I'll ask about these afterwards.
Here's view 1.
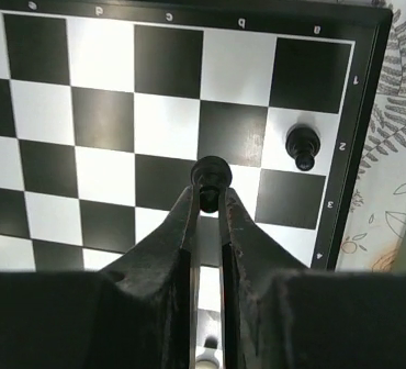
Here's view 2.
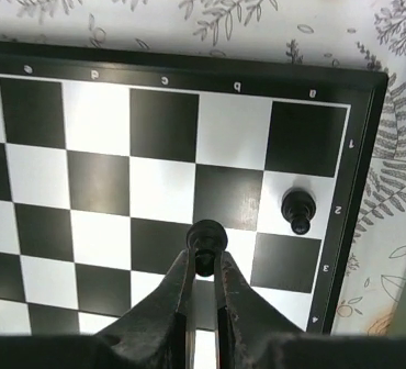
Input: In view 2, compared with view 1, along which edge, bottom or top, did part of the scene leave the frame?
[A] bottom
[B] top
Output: A
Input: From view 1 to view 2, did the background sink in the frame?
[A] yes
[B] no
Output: A
